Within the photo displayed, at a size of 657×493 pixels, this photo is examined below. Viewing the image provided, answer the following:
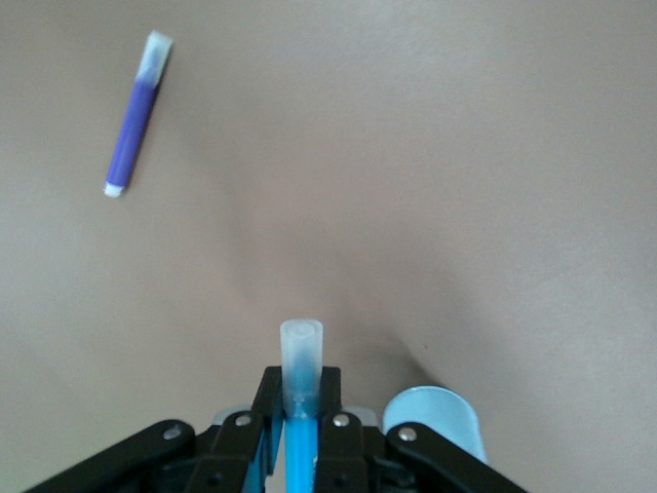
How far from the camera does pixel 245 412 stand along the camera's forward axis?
0.121 m

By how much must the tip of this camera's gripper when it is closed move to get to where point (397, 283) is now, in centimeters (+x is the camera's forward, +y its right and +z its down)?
(15.8, 6.5, -3.1)

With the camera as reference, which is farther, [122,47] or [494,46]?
[122,47]

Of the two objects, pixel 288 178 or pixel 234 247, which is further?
pixel 234 247

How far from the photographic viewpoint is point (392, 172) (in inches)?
11.78

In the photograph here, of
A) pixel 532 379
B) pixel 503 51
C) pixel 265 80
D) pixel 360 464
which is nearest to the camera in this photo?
pixel 360 464

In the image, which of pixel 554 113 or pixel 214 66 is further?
pixel 214 66

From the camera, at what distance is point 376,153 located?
0.977 feet

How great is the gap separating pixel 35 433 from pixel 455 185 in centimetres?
51.6

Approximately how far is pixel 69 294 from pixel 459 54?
0.401 m

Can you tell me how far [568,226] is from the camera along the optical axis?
0.287 m

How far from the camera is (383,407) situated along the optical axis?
353 mm

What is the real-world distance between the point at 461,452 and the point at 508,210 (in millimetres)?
227

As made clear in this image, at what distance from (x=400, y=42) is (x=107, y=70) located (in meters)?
0.233

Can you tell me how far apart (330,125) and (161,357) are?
270 mm

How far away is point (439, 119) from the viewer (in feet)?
0.931

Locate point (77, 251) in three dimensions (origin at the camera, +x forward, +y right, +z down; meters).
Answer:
(0.367, -0.236, 0.003)

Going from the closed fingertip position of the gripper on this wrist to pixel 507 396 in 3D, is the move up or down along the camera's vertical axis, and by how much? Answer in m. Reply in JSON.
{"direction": "down", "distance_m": 0.065}

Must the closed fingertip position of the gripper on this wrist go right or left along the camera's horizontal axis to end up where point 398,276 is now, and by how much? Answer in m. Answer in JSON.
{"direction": "right", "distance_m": 0.065}

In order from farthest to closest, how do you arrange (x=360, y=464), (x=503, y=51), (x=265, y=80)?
1. (x=265, y=80)
2. (x=503, y=51)
3. (x=360, y=464)

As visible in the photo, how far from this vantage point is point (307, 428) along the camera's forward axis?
0.477ft

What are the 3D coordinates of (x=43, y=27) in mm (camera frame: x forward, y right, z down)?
(317, -231, -177)

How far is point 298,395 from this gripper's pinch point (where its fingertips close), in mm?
20

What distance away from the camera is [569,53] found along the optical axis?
0.850 ft

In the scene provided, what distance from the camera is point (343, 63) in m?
0.285

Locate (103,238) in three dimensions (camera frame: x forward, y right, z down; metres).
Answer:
(0.359, -0.207, -0.008)

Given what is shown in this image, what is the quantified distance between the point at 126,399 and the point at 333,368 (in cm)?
34.2
